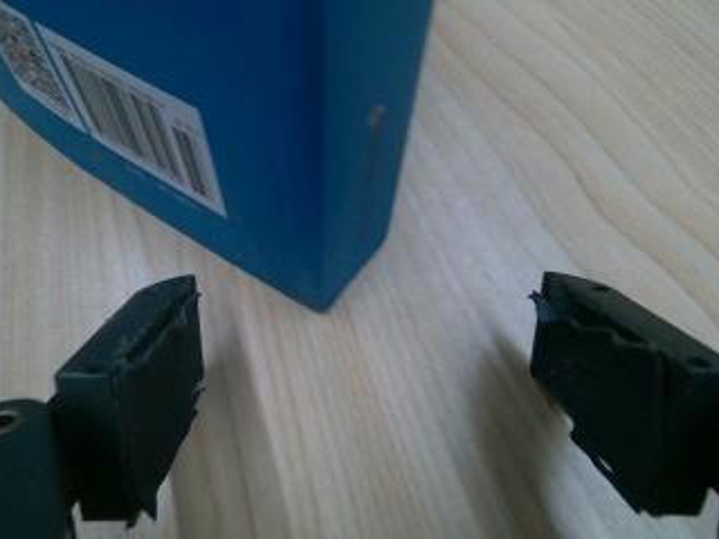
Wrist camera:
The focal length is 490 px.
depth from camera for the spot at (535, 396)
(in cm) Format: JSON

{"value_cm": 10.3}

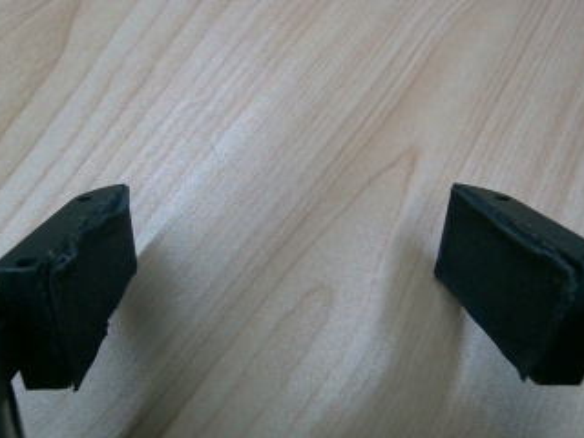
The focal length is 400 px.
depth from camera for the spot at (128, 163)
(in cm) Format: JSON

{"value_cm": 11.0}

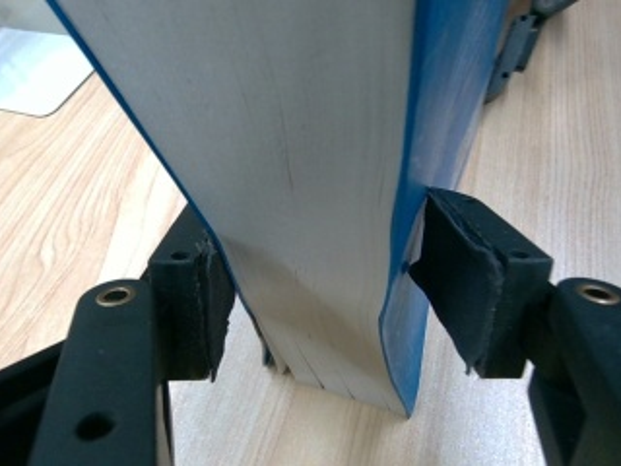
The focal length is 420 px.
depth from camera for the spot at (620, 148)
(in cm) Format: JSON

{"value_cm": 20.0}

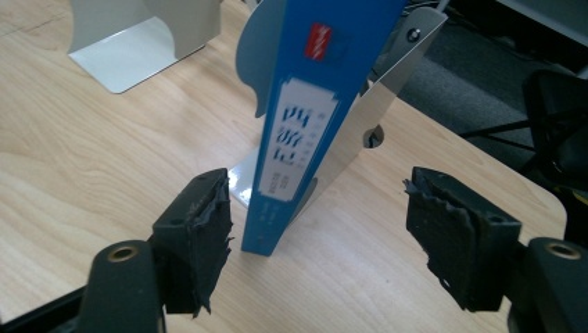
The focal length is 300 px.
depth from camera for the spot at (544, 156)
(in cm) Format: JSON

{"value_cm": 77.2}

